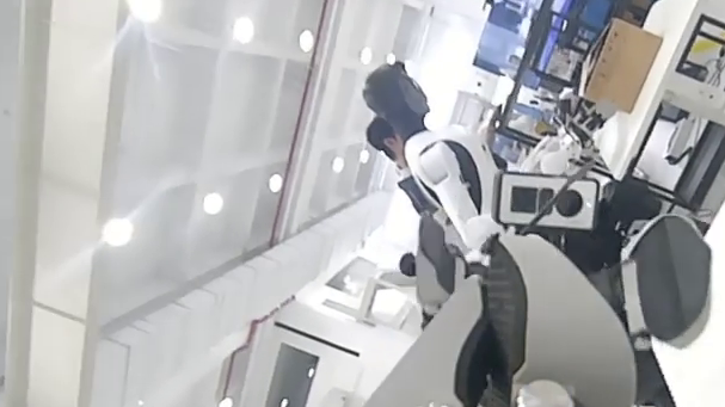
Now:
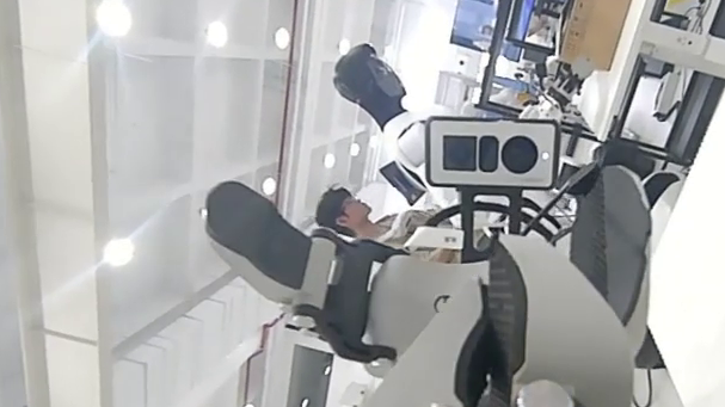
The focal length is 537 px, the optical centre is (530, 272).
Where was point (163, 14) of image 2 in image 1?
[192, 5]
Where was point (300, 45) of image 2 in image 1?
[323, 50]
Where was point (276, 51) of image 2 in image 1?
[299, 53]
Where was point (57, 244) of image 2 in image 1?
[59, 217]
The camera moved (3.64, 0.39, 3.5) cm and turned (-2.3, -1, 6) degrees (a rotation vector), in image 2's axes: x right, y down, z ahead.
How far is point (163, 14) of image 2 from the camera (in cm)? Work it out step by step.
Match in image 1: (192, 5)
Lens distortion: small
Corrected for the turn = (192, 5) rotated by (2.3, 1, -6) degrees = (171, 18)
Shift in x = 171 - 163 = 8 px, too small to triangulate
Depth: about 339.3 cm
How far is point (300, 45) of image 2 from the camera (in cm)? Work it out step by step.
Match in image 1: (323, 50)
Lens distortion: small
Corrected for the turn = (323, 50) rotated by (2.3, 1, -6) degrees = (307, 49)
Shift in x = 307 - 300 = 7 px, too small to triangulate
Depth: about 451.2 cm
